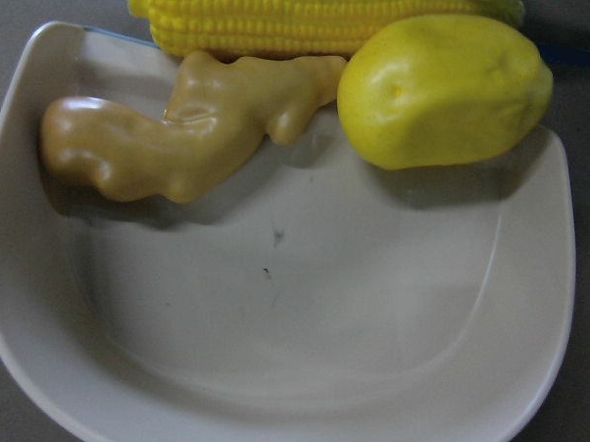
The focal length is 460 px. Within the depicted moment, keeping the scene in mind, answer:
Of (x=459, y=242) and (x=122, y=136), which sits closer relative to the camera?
(x=122, y=136)

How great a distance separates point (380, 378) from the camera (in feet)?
0.663

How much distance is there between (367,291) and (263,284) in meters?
0.048

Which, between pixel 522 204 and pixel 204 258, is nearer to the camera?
pixel 204 258

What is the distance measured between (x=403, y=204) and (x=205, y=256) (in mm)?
97

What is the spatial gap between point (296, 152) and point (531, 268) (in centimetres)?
12.1

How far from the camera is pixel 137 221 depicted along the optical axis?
0.656ft

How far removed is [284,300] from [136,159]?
0.087m

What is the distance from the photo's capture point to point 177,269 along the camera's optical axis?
20.0 cm

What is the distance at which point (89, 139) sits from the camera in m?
0.176

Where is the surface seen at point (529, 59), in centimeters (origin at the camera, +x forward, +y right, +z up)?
(18.3, 9.4, 6.5)

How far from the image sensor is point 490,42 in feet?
0.600

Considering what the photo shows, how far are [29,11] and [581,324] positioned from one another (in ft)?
1.009

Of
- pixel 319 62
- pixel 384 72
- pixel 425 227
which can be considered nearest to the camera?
pixel 384 72

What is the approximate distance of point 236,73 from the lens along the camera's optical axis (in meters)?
0.192

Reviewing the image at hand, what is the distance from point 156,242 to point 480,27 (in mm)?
163

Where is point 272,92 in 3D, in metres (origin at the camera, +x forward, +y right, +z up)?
(0.193, -0.009, 0.054)

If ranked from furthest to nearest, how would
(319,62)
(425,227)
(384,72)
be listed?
(425,227)
(319,62)
(384,72)

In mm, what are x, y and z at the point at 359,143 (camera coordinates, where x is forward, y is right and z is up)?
(190, 27, 32)

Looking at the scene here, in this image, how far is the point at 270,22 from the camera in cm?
19.5

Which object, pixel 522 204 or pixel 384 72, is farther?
pixel 522 204

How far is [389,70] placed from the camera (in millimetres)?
178

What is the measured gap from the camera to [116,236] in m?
0.197
